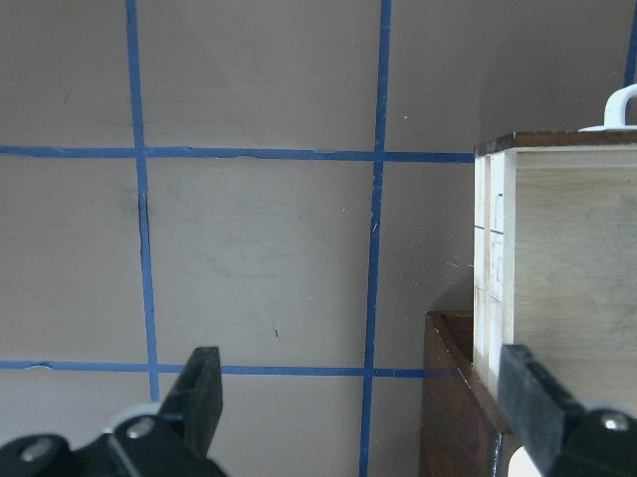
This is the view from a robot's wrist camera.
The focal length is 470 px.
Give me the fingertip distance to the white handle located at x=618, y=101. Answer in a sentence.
The distance separating the white handle located at x=618, y=101 from the fingertips is 292mm.
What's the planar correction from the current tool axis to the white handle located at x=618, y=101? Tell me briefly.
It's 192mm right and 98mm up in the gripper's frame.
